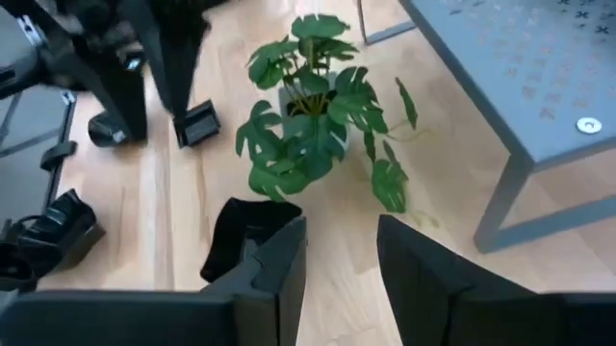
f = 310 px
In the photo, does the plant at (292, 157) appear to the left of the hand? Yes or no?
yes

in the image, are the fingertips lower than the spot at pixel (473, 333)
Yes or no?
no

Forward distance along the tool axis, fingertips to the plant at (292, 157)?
6.8 in

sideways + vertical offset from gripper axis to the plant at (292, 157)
left: 1.0 in / down: 1.1 in

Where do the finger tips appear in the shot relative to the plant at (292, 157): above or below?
below

